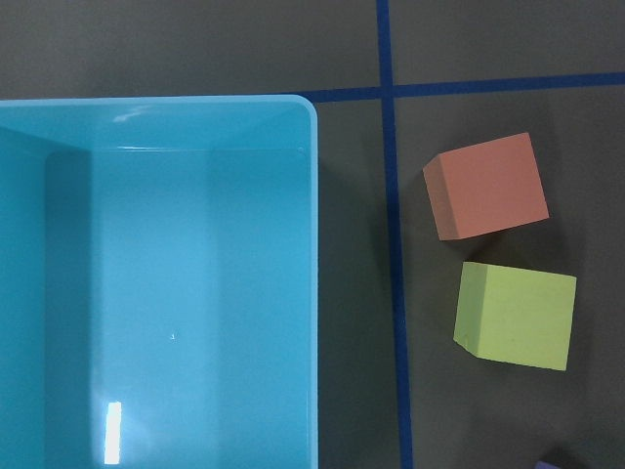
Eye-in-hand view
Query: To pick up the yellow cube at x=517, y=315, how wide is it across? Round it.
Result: 8cm
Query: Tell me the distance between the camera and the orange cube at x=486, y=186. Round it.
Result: 31cm
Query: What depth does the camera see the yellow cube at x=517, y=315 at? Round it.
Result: 31cm
